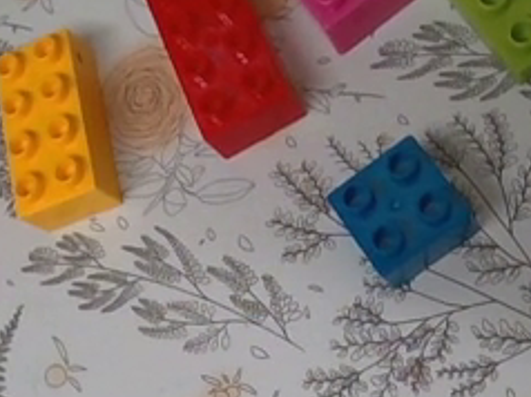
(1) Moving from the oblong red brick seen at column 224, row 50 to the blue brick seen at column 400, row 210, does the horizontal pixel coordinate increase?
Solution: Yes
(2) Which vertical line of a 3x3 composition grid lies closer to the oblong orange brick seen at column 54, row 128: right or left?
Solution: Left
(3) For the oblong orange brick seen at column 54, row 128 to have a larger x coordinate than the oblong red brick seen at column 224, row 50, which way must the x-axis increase across the image: left or right?
Solution: Left
